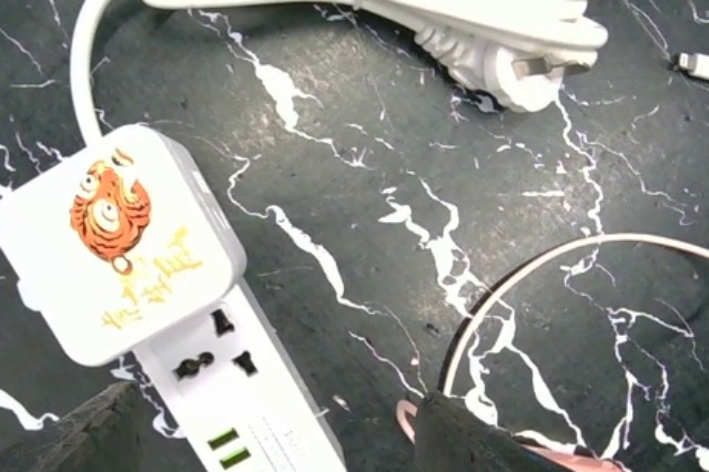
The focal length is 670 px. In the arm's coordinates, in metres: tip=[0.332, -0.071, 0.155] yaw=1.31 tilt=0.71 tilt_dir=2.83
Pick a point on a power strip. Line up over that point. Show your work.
Power strip: pixel (111, 232)
Spot straight below the gripper: (267, 314)
Offset right in the picture ~ -0.045 m
Offset up in the picture ~ 0.037 m
Picture right, in the arm's axes = (cos(yaw), sin(yaw)) = (cos(1.31), sin(1.31)) = (0.258, 0.966)
Picture up, in the arm's axes = (-sin(yaw), cos(yaw)) = (-0.966, 0.258)
Move = offset right * picture right + offset up * picture up = -0.045 * (0.258, 0.966) + 0.037 * (-0.966, 0.258) = (-0.047, -0.034) m
Target = tip + move = (0.332, -0.071) + (-0.047, -0.034) = (0.285, -0.105) m
Distance to move = sqrt((-0.047)**2 + (-0.034)**2) = 0.058 m
Lined up to begin with (within 0.02 m)? 0.058 >= 0.02, so no
